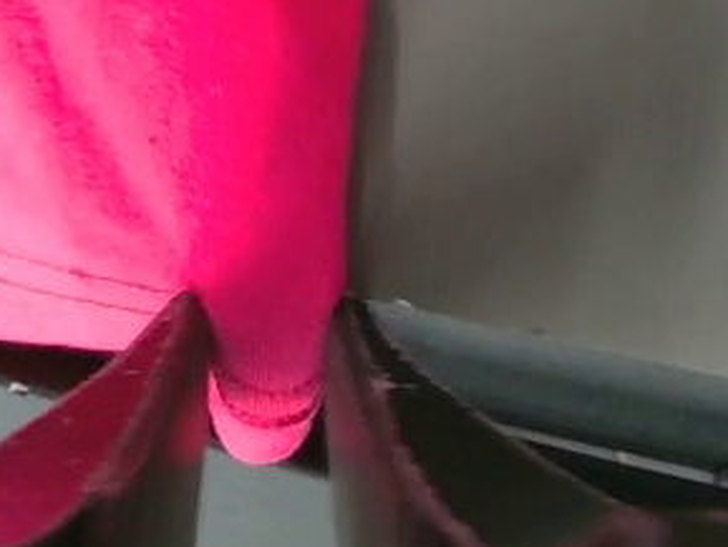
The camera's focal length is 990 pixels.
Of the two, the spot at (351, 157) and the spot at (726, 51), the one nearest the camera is the spot at (726, 51).
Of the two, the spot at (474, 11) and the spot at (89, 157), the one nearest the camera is the spot at (474, 11).
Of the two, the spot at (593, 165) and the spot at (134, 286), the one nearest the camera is the spot at (593, 165).
